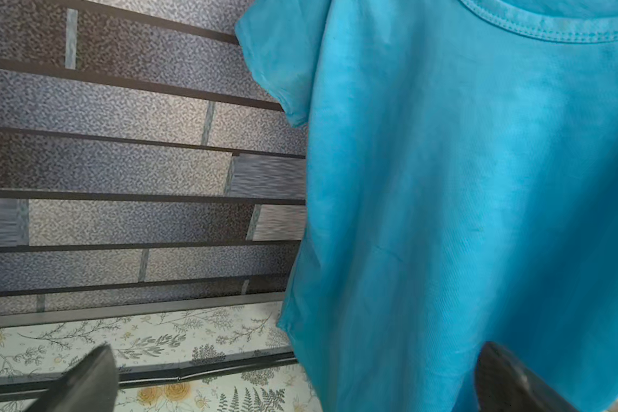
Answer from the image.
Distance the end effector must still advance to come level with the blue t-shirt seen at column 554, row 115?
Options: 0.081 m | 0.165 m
0.165 m
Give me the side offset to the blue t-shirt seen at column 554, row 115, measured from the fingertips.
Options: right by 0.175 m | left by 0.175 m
right by 0.175 m
